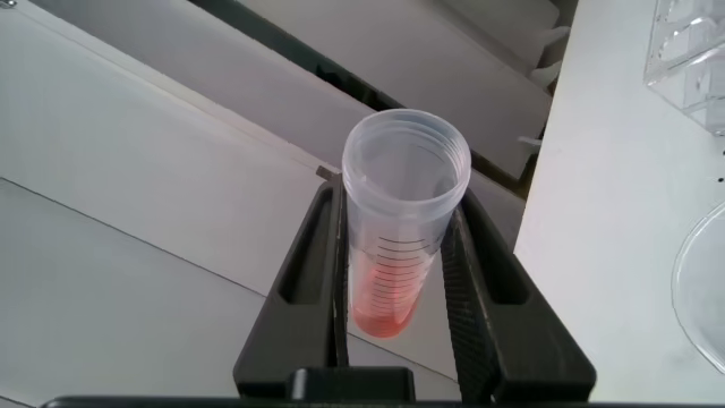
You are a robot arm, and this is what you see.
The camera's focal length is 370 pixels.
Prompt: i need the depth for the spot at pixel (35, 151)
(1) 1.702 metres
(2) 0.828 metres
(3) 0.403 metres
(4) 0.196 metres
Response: 2

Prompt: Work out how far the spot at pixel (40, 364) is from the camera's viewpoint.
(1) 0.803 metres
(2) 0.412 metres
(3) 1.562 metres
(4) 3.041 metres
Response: 1

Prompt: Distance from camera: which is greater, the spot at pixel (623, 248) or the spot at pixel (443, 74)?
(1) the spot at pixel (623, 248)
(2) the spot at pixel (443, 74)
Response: 2

